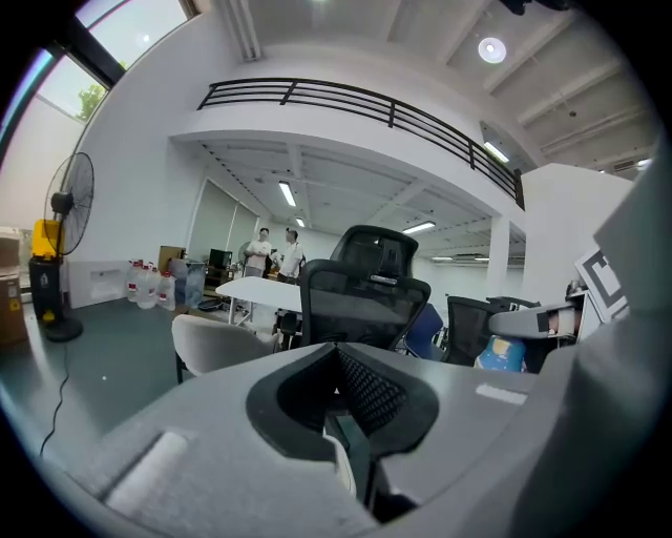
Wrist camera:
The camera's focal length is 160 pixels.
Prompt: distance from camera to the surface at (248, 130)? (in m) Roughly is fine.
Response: 1.44 metres

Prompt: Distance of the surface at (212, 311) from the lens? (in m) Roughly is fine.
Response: 2.41 metres

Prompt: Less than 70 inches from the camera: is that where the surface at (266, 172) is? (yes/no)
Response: No

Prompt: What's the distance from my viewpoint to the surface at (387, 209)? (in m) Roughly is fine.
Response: 3.50 metres

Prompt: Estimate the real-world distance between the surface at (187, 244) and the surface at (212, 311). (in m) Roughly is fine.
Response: 1.48 metres

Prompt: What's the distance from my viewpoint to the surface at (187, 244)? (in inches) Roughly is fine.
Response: 99 inches

